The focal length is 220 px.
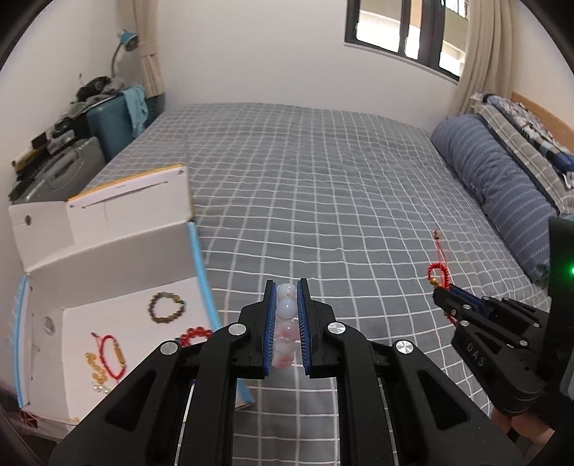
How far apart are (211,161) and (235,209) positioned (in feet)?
0.93

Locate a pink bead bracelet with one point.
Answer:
(285,309)

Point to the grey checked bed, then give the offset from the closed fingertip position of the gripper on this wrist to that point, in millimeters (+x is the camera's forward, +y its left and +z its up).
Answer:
(323,179), offset (473, -110, 192)

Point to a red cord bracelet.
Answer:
(111, 350)

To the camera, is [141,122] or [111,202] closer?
[111,202]

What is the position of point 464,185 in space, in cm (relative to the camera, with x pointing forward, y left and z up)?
(70.6, -78.3, 21.7)

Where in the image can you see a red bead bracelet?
(194, 335)

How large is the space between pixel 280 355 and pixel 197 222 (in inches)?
15.83

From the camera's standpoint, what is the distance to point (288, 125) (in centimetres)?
86.0

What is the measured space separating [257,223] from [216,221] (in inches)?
3.52

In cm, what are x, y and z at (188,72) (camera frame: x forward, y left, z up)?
(85.7, 51.4, 87.1)

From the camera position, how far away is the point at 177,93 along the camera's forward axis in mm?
941

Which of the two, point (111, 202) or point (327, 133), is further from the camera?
point (327, 133)

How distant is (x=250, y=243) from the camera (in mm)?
405

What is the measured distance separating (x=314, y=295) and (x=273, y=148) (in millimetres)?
571

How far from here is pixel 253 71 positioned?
0.88m

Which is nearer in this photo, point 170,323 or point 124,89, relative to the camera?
point 170,323

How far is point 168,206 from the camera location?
17.76 inches

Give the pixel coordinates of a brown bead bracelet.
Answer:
(167, 307)

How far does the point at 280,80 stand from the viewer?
0.91m

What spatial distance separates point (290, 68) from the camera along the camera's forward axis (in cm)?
86.0

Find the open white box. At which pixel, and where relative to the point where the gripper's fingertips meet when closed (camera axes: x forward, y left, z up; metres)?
(108, 251), offset (0.102, 0.244, 0.012)

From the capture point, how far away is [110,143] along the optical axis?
2.214 feet
